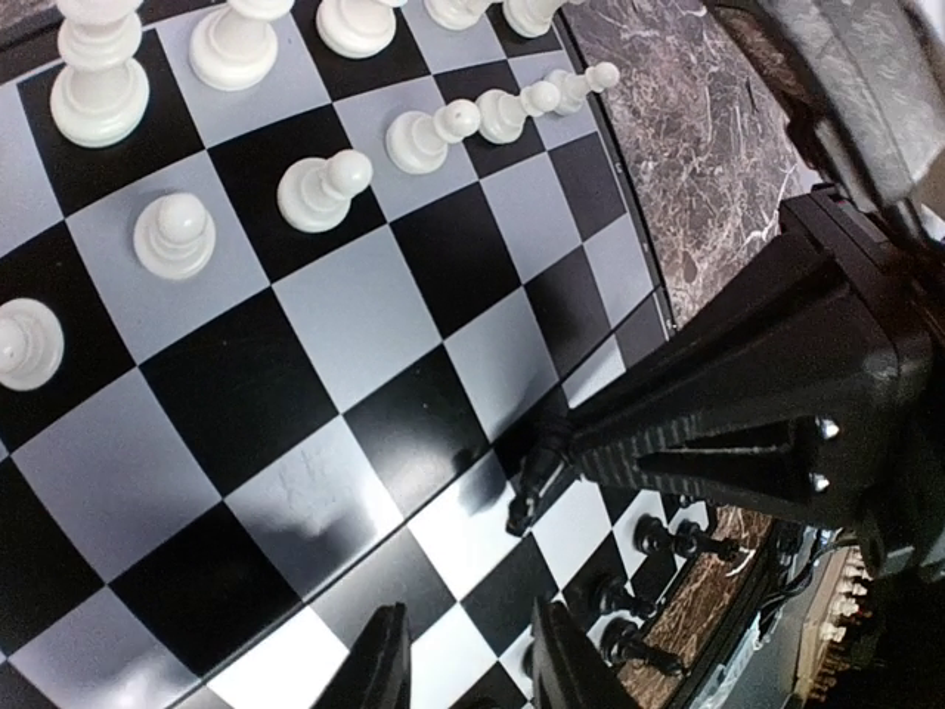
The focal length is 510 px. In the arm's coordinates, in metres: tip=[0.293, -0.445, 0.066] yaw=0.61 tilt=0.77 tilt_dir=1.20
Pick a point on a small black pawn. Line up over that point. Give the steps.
Small black pawn: at (622, 643)
Going straight down, the gripper lands at: (392, 575)
Gap right in the image ≈ 0.095 m
Gap up in the image ≈ -0.061 m
Image right, in the arm's axes = (cos(yaw), sin(yaw)) = (cos(0.61), sin(0.61)) = (0.820, 0.573)
Image up, in the arm's axes = (-sin(yaw), cos(yaw)) = (-0.573, 0.820)
Move = gap right · image right + gap up · image up = 0.095 · (0.820, 0.573) + (-0.061) · (-0.573, 0.820) = (0.113, 0.004) m
New position = tip + move = (0.293, -0.445) + (0.113, 0.004) = (0.406, -0.441) m
Distance to move = √(0.113² + 0.004²) = 0.113 m
Already lined up (within 0.02 m)? 0.113 ≥ 0.02, so no
